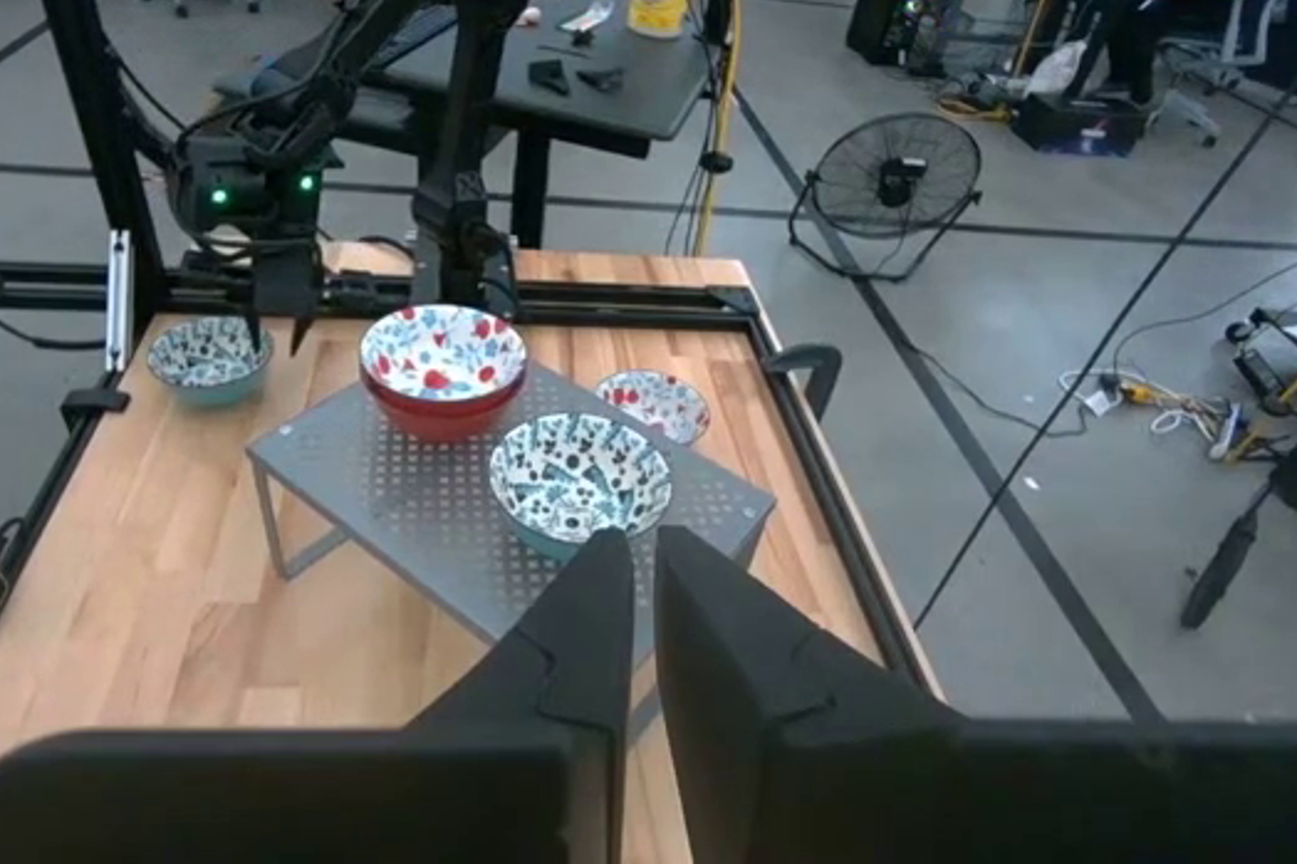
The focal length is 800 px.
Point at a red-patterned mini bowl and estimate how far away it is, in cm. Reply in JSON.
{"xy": [441, 355], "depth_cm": 62.4}
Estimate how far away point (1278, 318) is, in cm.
269.9
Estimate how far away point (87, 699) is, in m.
0.582
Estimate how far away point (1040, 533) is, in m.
2.005
